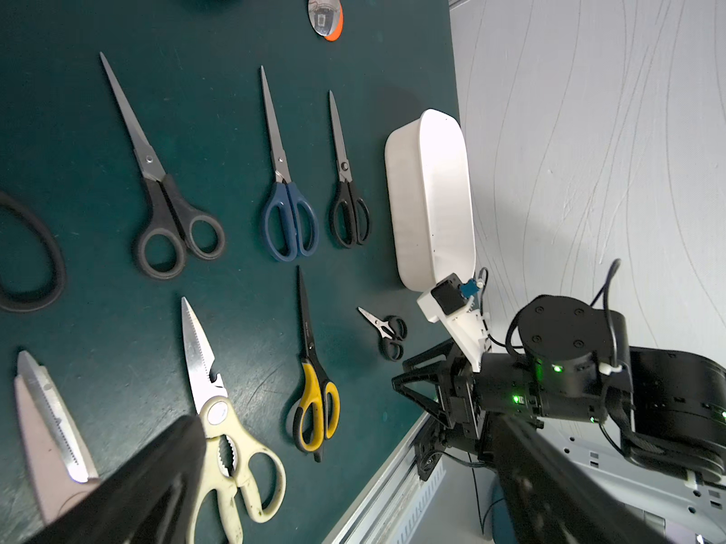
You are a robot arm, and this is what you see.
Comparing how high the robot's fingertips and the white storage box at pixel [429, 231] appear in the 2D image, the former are lower.
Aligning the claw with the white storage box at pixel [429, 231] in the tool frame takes 10 centimetres to the right and 5 centimetres down.
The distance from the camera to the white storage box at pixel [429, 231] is 39 centimetres.
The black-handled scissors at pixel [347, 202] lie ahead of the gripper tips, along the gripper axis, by 28 centimetres.
